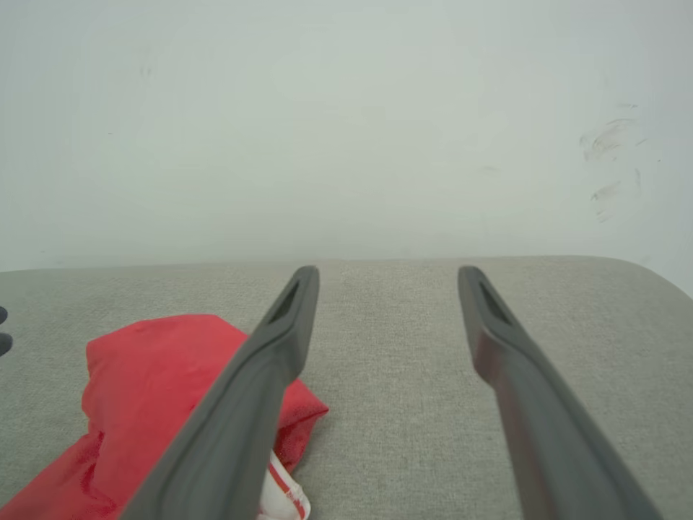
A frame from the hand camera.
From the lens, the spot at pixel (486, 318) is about 8.3 centimetres away.
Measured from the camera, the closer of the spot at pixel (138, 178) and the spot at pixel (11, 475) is the spot at pixel (11, 475).
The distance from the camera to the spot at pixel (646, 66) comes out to 46.8 centimetres.
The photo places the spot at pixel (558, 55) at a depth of 48.1 centimetres.
